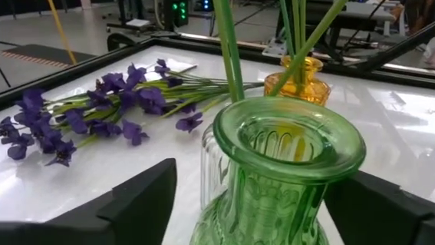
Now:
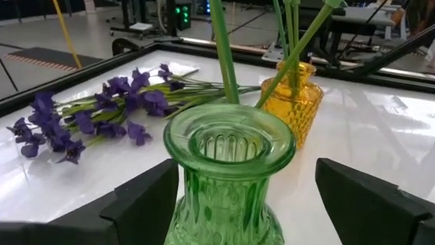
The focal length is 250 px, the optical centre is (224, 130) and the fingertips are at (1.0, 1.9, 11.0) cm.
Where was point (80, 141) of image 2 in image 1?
[71, 142]
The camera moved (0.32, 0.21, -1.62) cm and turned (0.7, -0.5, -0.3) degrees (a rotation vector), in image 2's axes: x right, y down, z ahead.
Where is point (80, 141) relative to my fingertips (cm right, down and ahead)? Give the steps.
Same point in image 1: (71, 142)
Lens distortion: small
Corrected for the turn = (71, 142) rotated by (-0.7, 0.5, 0.3) degrees = (74, 144)
Shift in x = 74 − 80 = -6 px, too small to triangulate
Depth by eye ≈ 25.6 cm
Right of the camera ≈ -15.0 cm
Down from the camera ≈ 1.2 cm
From the fingertips = (right, down, depth) − fingertips = (-15.0, 1.2, 25.6) − (1.0, 1.9, 11.0) = (-16.0, -0.7, 14.6) cm
Would the fingertips close on that exact spot? no
